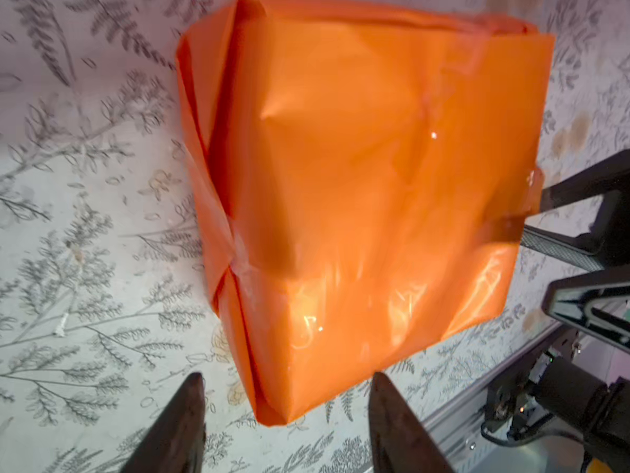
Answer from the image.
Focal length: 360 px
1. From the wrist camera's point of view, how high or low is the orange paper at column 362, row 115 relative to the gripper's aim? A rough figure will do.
Looks like 0.06 metres up.
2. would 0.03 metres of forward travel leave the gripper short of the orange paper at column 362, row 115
yes
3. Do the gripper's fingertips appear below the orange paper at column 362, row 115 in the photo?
Yes.
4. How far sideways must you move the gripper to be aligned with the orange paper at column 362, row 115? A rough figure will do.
0.02 metres to the right.
